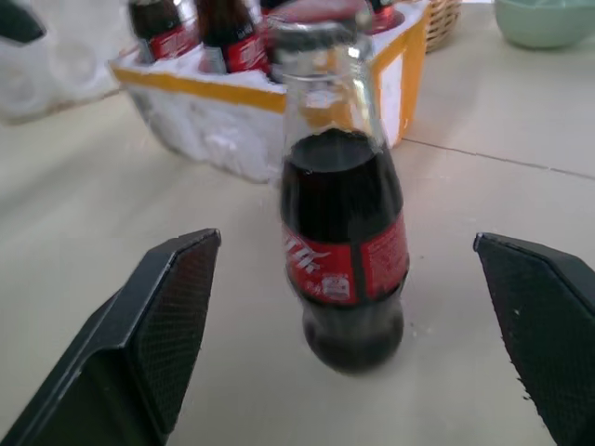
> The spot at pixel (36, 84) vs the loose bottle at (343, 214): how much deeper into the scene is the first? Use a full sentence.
The range offset of the spot at pixel (36, 84) beyond the loose bottle at (343, 214) is 37.7 centimeters.
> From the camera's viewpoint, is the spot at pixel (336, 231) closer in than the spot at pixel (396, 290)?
Yes
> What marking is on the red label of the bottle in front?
White lettering
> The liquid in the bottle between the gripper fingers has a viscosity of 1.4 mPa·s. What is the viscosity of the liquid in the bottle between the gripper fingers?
Its viscosity is 1.4 mPa·s.
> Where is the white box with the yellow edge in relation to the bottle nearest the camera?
The white box is behind the nearest bottle, on the same pale surface.
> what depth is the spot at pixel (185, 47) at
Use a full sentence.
From where the picture was taken, the spot at pixel (185, 47) is about 34.2 centimeters away.
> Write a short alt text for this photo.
A glass bottle of dark drink stands on a pale surface between two black gripper fingers.
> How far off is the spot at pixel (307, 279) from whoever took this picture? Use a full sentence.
The estimated depth of the spot at pixel (307, 279) from the camera is 15.3 centimeters.
